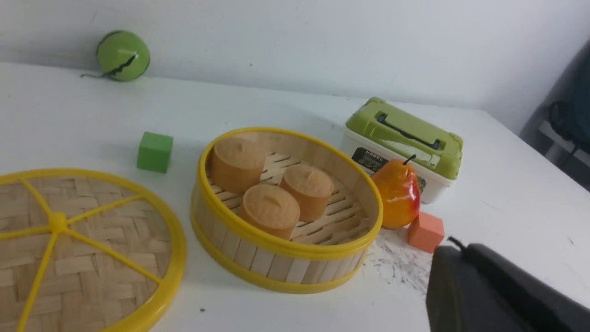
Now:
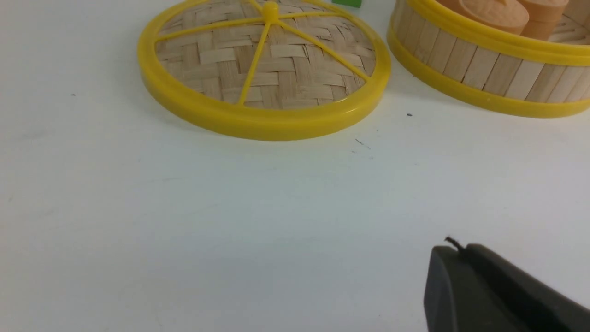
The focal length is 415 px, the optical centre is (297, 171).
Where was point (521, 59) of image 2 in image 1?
[292, 258]
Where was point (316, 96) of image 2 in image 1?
[103, 316]
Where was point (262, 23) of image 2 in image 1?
[49, 232]
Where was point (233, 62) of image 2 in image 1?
[10, 287]
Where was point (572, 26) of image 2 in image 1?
[344, 194]
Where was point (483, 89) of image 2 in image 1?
[267, 276]
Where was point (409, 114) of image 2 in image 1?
[202, 309]
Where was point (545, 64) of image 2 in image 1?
[311, 261]
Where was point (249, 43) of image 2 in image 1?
[31, 261]
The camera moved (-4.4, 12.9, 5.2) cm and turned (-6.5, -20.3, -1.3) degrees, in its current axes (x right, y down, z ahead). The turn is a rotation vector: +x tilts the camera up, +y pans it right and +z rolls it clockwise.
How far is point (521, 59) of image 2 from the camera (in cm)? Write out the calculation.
In image 1: (292, 258)
Lens distortion: small
Without the rotation = (292, 258) rotated by (6.5, 20.3, 1.3) degrees = (442, 215)
Disparity in y = 215 - 59 = 156 px
Pixels from centre = 215 - 171 = 44 px
Depth = (focal length * move down - pixels from centre * move ahead) / disparity = (415 * 12.9 - 44 * 5.2) / 156 = (5353.5 - 228.8) / 156 = 5124.7 / 156 = 32.9 cm
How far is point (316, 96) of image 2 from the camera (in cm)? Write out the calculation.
In image 1: (103, 316)
Lens distortion: small
Without the rotation = (103, 316) rotated by (6.5, 20.3, 1.3) degrees = (263, 252)
Disparity in y = 252 - 96 = 156 px
Pixels from centre = 252 - 171 = 81 px
Depth = (focal length * move down - pixels from centre * move ahead) / disparity = (415 * 12.9 - 81 * 5.2) / 156 = (5353.5 - 421.2) / 156 = 4932.3 / 156 = 31.6 cm
